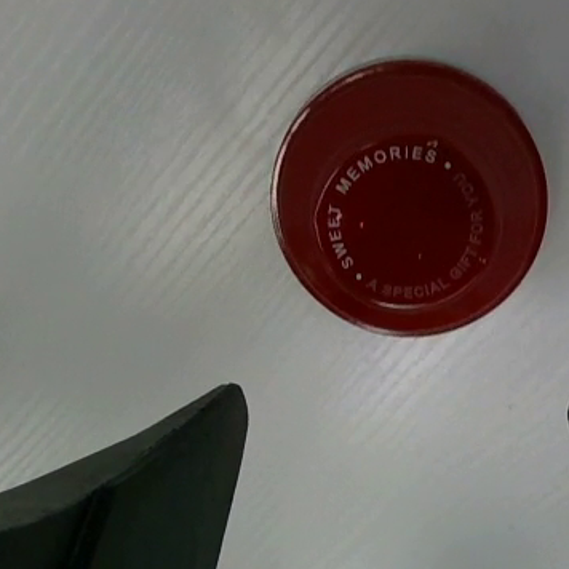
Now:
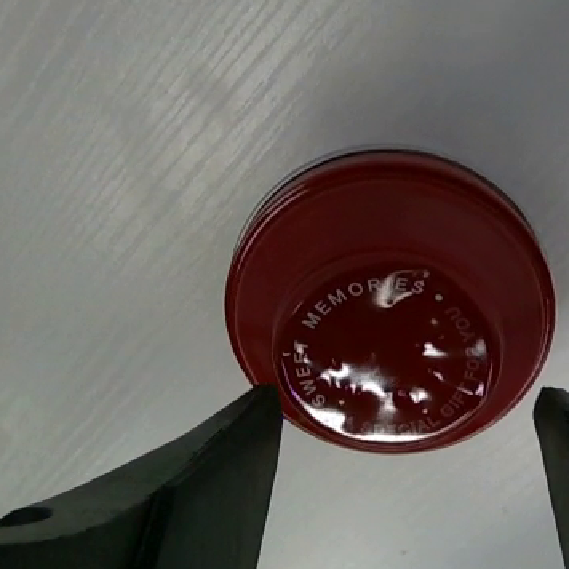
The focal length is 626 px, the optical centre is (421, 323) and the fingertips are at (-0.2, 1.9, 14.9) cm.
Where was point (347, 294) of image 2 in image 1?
[373, 161]
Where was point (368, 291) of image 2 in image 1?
[390, 158]
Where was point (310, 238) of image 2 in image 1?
[345, 120]
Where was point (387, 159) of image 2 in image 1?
[414, 62]
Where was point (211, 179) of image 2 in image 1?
[263, 88]
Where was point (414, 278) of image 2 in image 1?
[428, 148]
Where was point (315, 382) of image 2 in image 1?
[345, 245]
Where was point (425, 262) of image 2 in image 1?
[441, 135]
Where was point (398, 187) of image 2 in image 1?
[420, 78]
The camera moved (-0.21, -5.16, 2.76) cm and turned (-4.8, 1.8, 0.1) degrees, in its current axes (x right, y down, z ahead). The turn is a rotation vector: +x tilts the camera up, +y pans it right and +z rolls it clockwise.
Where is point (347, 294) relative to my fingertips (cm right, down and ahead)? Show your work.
Same point in image 1: (373, 161)
Lens distortion: small
With the camera's turn undone = (373, 161) rotated by (4.8, -1.8, -0.1) degrees = (351, 103)
Shift in y = 103 - 294 = -191 px
Pixels from centre = 103 - 323 = -220 px
Depth = (focal length * move down - pixels from centre * move ahead) / shift = (626 * (-5.16) - (-220) * 2.76) / (-191) = (-3230.16 - (-607.2)) / (-191) = -2622.96 / (-191) = 13.7 cm
Right of the camera = (x - centre x) * depth / focal length = (347 - 421) * 13.7 / 626 = -1.6 cm
Down from the camera = (y - centre y) * depth / focal length = (294 - 323) * 13.7 / 626 = -0.6 cm
Offset = (right, down, depth) - fingertips = (-1.6, -0.6, 13.7) - (-0.2, 1.9, 14.9) = (-1.4, -2.5, -1.2) cm
Between the fingers? no
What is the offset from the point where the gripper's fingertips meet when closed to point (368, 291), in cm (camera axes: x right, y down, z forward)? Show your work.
Same point in image 1: (390, 158)
Lens distortion: small
With the camera's turn undone = (390, 158) rotated by (4.8, -1.8, -0.1) degrees = (369, 100)
Shift in y = 100 - 291 = -191 px
Pixels from centre = 100 - 323 = -223 px
Depth = (focal length * move down - pixels from centre * move ahead) / shift = (626 * (-5.16) - (-223) * 2.76) / (-191) = (-3230.16 - (-615.48)) / (-191) = -2614.68 / (-191) = 13.7 cm
Right of the camera = (x - centre x) * depth / focal length = (368 - 421) * 13.7 / 626 = -1.2 cm
Down from the camera = (y - centre y) * depth / focal length = (291 - 323) * 13.7 / 626 = -0.7 cm
Offset = (right, down, depth) - fingertips = (-1.2, -0.7, 13.7) - (-0.2, 1.9, 14.9) = (-1.0, -2.6, -1.2) cm
Between the fingers? no
